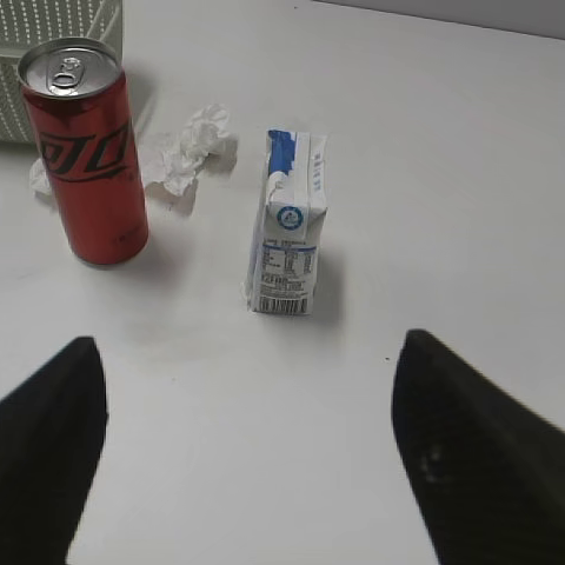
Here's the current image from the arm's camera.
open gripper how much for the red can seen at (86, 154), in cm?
5.4 centimeters
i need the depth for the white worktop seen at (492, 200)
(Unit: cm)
45.6 centimeters
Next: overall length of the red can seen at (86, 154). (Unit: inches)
5.6 inches
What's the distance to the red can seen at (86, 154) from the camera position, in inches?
12.5 inches
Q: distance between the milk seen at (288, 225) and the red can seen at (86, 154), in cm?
11.7 centimeters
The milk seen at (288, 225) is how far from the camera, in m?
0.311 meters
